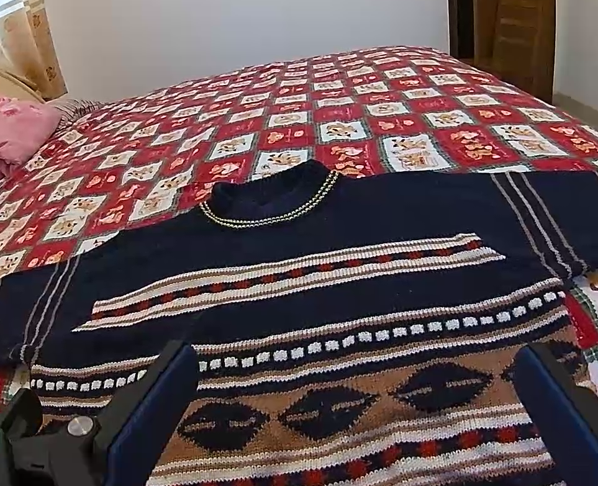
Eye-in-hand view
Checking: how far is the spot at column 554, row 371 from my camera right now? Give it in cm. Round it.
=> 8 centimetres or so.
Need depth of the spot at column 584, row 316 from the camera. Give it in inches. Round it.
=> Its depth is about 9 inches.
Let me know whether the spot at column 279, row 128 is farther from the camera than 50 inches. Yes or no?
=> no
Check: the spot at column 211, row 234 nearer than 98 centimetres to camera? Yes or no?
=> yes
